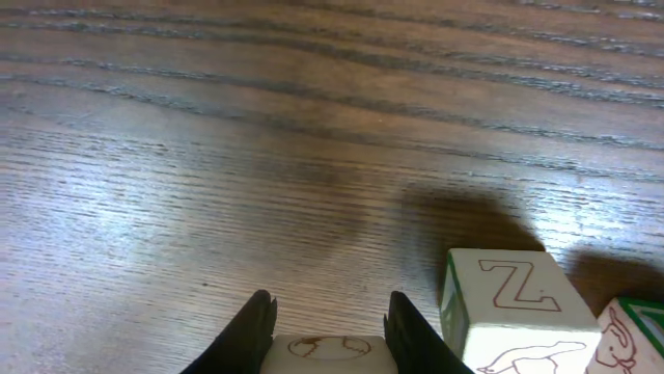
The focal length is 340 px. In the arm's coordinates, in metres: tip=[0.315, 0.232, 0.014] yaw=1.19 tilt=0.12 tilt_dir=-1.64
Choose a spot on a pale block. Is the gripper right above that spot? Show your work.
Pale block: pixel (327, 352)
Where the gripper would land: (328, 309)
Error right in the image: about 0.001 m
Error up in the image: about -0.001 m
Image right, in the arm's axes = (cos(yaw), sin(yaw)) = (cos(1.19), sin(1.19)) = (0.372, 0.928)
Image up, in the arm's axes = (-sin(yaw), cos(yaw)) = (-0.928, 0.372)
Move = error right * image right + error up * image up = 0.001 * (0.372, 0.928) + (-0.001) * (-0.928, 0.372) = (0.001, 0.001) m
Target = tip + move = (0.315, 0.232) + (0.001, 0.001) = (0.316, 0.233) m
Length of the move = sqrt(0.001^2 + 0.001^2) = 0.001 m
Lined up (within 0.02 m)? 0.001 < 0.02, so yes
